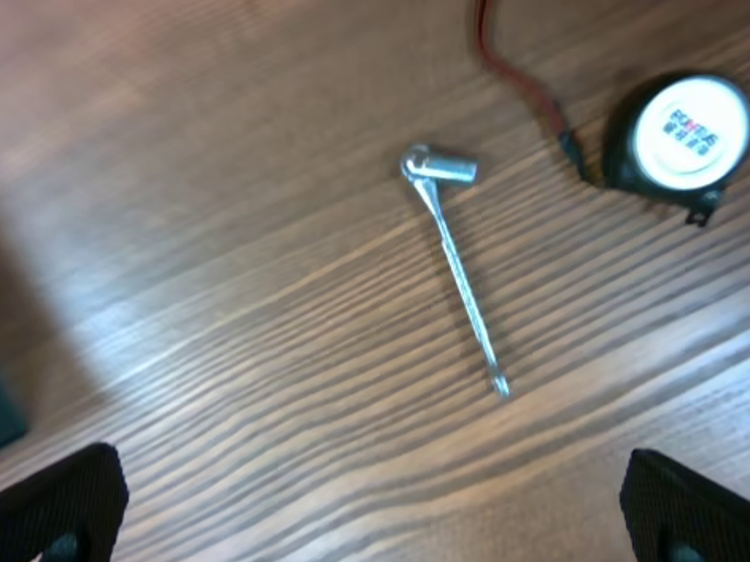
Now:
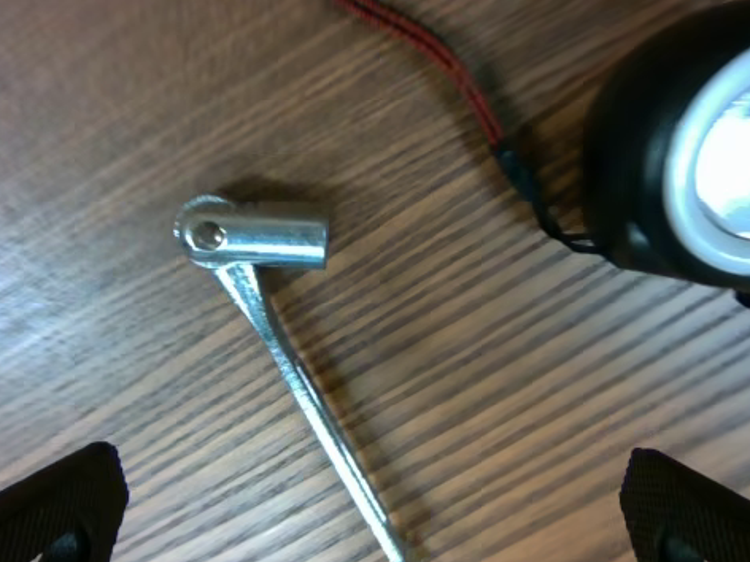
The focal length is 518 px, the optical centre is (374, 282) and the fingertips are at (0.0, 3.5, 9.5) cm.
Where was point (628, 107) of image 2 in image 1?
[620, 114]
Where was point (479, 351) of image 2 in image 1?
[544, 248]
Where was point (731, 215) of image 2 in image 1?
[667, 160]
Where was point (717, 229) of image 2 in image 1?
[661, 167]
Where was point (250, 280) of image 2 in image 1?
[434, 189]
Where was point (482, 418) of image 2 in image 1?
[544, 289]
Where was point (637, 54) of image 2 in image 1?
[626, 95]
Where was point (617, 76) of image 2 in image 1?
[617, 105]
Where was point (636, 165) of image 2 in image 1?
[623, 137]
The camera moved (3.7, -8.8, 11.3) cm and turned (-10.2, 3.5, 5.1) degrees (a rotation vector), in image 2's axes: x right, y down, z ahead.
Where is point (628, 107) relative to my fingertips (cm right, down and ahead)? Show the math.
In image 1: (620, 114)
Lens distortion: small
With the camera's turn undone = (620, 114) rotated by (10.2, -3.5, -5.1) degrees = (580, -11)
Parallax in y = -11 - 107 = -118 px
Pixels from centre = -11 - 282 = -293 px
Depth = (focal length * move down - pixels from centre * move ahead) / parallax = (518 * (-8.8) - (-293) * 11.3) / (-118) = (-4558.4 - (-3310.9)) / (-118) = -1247.5 / (-118) = 10.6 cm
Right of the camera = (x - centre x) * depth / focal length = (628 - 374) * 10.6 / 518 = 5.2 cm
Down from the camera = (y - centre y) * depth / focal length = (107 - 282) * 10.6 / 518 = -3.6 cm
Offset = (right, down, depth) - fingertips = (5.2, -3.6, 10.6) - (0.0, 3.5, 9.5) = (5.2, -7.1, 1.1) cm
Between the fingers? no
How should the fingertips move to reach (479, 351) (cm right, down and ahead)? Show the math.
In image 1: (544, 248)
Lens distortion: small
With the camera's turn undone = (544, 248) rotated by (10.2, -3.5, -5.1) degrees = (506, 141)
Parallax in y = 141 - 351 = -210 px
Pixels from centre = 141 - 282 = -141 px
Depth = (focal length * move down - pixels from centre * move ahead) / parallax = (518 * (-8.8) - (-141) * 11.3) / (-210) = (-4558.4 - (-1593.3)) / (-210) = -2965.1 / (-210) = 14.1 cm
Right of the camera = (x - centre x) * depth / focal length = (479 - 374) * 14.1 / 518 = 2.9 cm
Down from the camera = (y - centre y) * depth / focal length = (351 - 282) * 14.1 / 518 = 1.9 cm
Offset = (right, down, depth) - fingertips = (2.9, 1.9, 14.1) - (0.0, 3.5, 9.5) = (2.9, -1.6, 4.6) cm
Between the fingers? no
